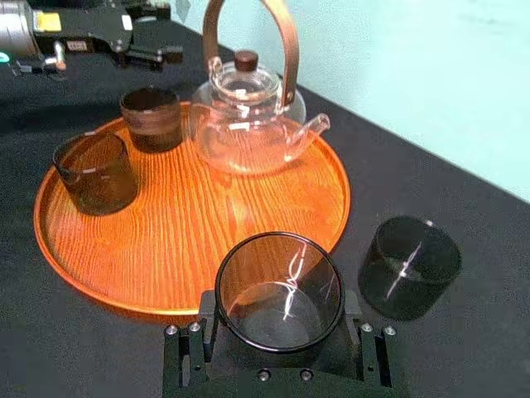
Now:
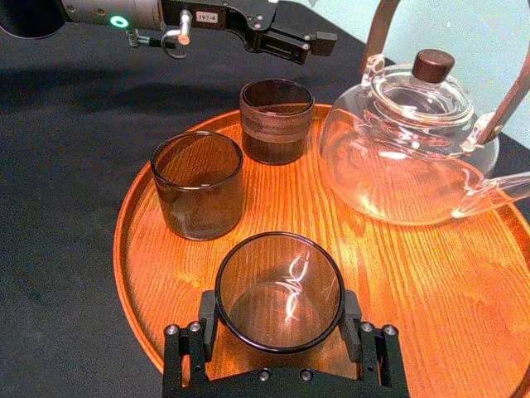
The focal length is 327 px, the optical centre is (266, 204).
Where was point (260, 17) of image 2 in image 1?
[120, 41]
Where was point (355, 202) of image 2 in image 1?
[224, 167]
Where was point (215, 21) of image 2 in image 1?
[85, 48]
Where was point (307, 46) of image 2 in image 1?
[161, 59]
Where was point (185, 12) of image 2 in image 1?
[57, 43]
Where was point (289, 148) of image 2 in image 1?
[168, 137]
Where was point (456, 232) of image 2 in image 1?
[296, 172]
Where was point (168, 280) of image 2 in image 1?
[86, 245]
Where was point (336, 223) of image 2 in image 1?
[211, 183]
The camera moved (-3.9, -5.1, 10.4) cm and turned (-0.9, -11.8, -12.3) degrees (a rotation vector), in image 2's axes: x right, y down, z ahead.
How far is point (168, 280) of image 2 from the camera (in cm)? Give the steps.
Match in image 1: (86, 245)
Lens distortion: small
Without the rotation = (86, 245) rotated by (0.9, 11.8, 12.3) degrees = (162, 207)
Parallax in y = 207 − 280 = -73 px
Pixels from centre = 207 − 204 = 3 px
Depth = (focal length × move down − pixels from centre × move ahead) ÷ parallax = (327 × (-5.1) − 3 × 10.4) ÷ (-73) = (-1667.7 − 31.2) ÷ (-73) = -1698.9 ÷ (-73) = 23.3 cm
